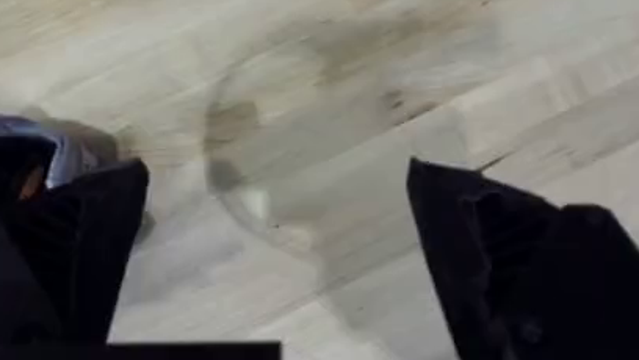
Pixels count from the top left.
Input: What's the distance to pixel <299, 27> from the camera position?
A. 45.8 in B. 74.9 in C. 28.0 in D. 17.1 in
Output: D
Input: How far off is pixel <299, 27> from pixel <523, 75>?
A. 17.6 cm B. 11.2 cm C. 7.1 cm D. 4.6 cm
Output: A
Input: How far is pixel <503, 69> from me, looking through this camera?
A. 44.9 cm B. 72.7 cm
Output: A
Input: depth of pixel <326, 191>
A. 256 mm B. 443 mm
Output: B
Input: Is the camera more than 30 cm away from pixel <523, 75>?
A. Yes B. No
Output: A
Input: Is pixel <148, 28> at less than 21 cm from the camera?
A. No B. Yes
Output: A
